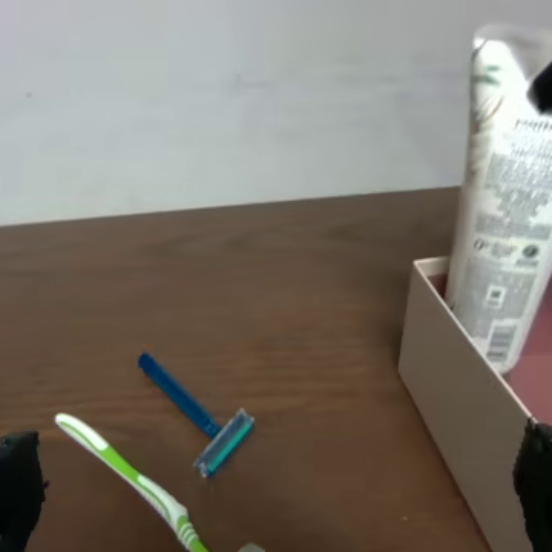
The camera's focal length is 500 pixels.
[INFO] the white Pantene tube distance to camera: 23.3 centimetres
[INFO] the toothbrush at (170, 511) alignment move from the gripper axis: 5.1 centimetres to the left / 15.1 centimetres down
[INFO] wrist cam up-down from the gripper's centerline to the white Pantene tube: 2.1 centimetres up
[INFO] approach-axis distance from the jaw tips to the blue razor: 15.8 centimetres
[INFO] the blue razor L-R distance from jaws: 2.7 centimetres to the left
[INFO] the white Pantene tube L-R distance from jaws: 12.5 centimetres to the right
[INFO] tool tip to the toothbrush at (170, 511) along axis: 10.7 centimetres
